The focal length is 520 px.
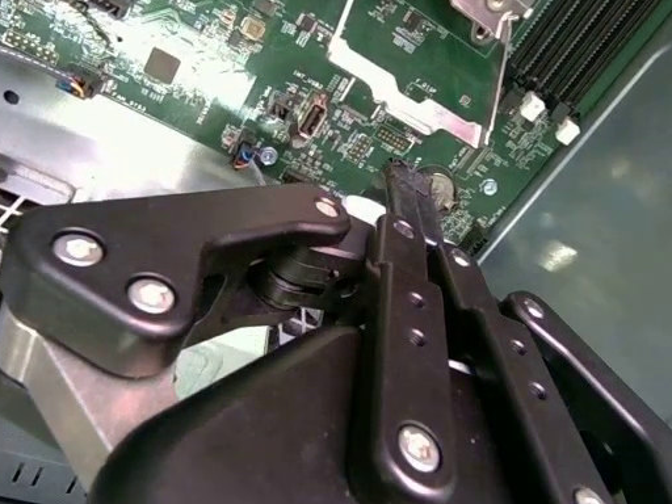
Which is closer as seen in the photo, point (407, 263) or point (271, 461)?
point (271, 461)

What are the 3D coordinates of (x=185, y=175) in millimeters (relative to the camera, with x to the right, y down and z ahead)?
(-68, -35, 238)

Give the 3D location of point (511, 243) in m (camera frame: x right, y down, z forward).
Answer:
(0.081, -0.004, 0.238)

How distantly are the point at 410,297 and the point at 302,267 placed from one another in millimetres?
25

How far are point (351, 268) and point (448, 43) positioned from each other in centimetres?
12.5

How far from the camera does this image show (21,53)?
191 mm

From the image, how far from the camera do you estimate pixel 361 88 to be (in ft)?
0.680

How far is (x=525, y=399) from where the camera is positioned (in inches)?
3.28

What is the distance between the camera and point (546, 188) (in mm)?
229

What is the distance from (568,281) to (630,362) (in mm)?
43

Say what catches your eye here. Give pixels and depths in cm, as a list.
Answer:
- cpu cover [428, 114]: 16.1 cm

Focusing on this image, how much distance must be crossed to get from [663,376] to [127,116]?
0.700ft

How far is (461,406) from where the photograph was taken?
0.089 meters

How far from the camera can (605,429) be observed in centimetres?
10.1

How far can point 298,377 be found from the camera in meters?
0.078

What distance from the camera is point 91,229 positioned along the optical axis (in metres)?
0.079

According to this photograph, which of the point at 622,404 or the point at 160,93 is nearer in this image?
the point at 622,404

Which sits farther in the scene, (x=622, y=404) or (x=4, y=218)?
(x=4, y=218)
